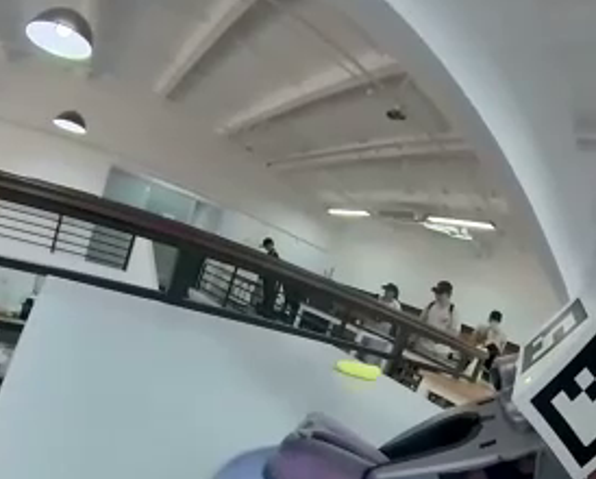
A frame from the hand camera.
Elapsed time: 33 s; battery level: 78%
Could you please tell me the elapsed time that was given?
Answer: 33 s
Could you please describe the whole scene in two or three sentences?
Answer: The tilted view shows a large indoor space with a white beamed ceiling, hanging dome lamps and bright tube lights. Several people, some wearing caps, are beyond a dark railing. In the foreground there are a pale surface with a yellow-green object, part of a grey gripper, and a black-and-white marker.
closer to camera: the spot at 349,68 or the point at pixel 331,477?
Answer: point at pixel 331,477
is the camera less than 40 cm away from the point at pixel 251,467
Answer: Yep
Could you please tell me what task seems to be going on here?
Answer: Unclear; possibly handling objects with a gripper.
I'm trying to figure out if the spot at 436,183 or the spot at 251,371 is closer to the camera. Which?
Answer: spot at 251,371
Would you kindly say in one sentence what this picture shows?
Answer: It shows a tilted view from a gripper-mounted camera of a bright indoor room with a dark railing and several people in the background.
Depth estimate for the spot at 290,366, please. In centimeters, please.
Answer: 67.6
